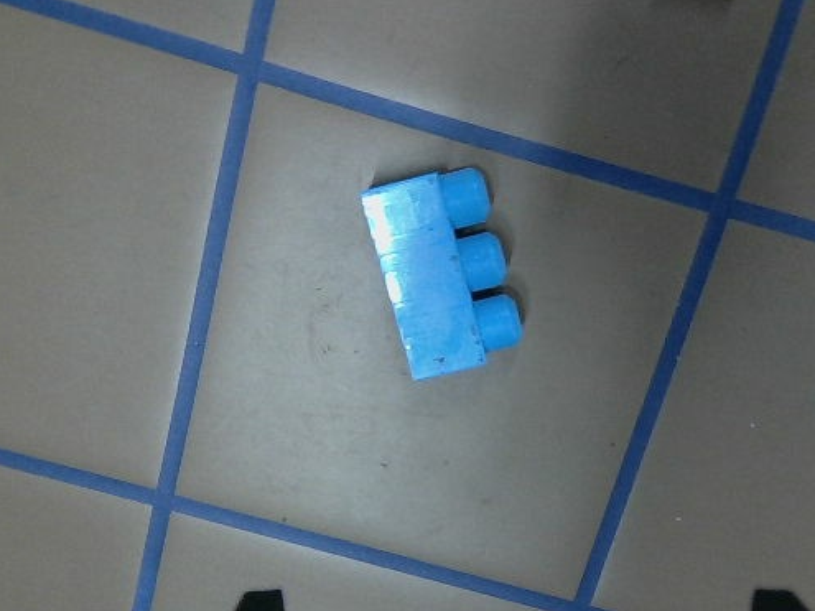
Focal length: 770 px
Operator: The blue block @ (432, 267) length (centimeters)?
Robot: 9.1 centimeters or so.
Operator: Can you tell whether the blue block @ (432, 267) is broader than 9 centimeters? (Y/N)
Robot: N
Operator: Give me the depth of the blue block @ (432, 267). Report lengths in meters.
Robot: Estimated at 0.352 meters.
